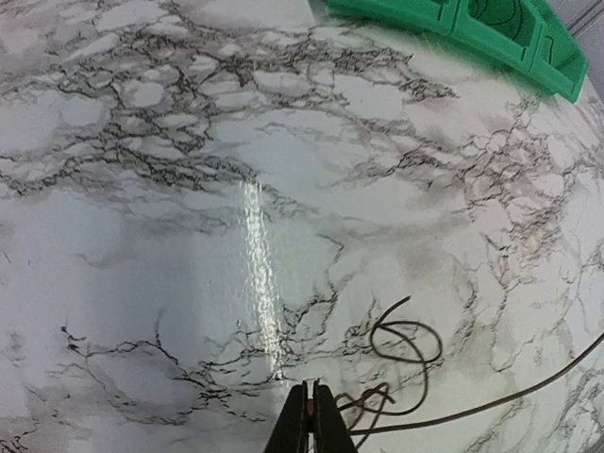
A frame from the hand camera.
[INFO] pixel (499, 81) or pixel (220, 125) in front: Pixel (220, 125).
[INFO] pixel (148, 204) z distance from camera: 0.155 m.
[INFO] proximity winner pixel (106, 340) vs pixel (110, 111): Pixel (106, 340).
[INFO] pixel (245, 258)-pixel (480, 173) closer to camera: Pixel (245, 258).
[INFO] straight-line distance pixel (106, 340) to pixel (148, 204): 0.074 m.
